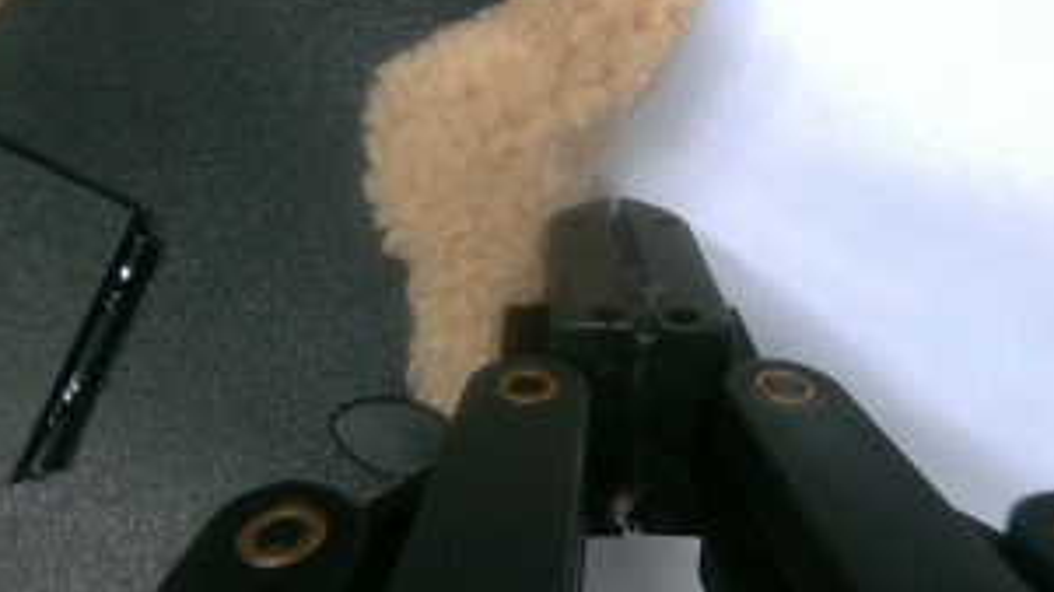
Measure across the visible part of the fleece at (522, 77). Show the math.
Physical size ≈ 3.1 cm
Endpoints: (439, 32), (617, 129)
Apparent size = √((617 - 439)² + (129 - 32)²) = 203 px
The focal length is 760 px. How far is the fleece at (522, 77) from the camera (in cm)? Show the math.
Depth = focal length · physical size / apparent size = 760 · 3.1 / 203 = 11.6 cm
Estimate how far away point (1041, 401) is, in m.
0.12
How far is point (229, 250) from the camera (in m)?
0.10
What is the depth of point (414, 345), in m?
0.10
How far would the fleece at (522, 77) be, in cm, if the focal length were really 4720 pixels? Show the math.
Depth = focal length · physical size / apparent size = 4720 · 3.1 / 203 = 72.1 cm
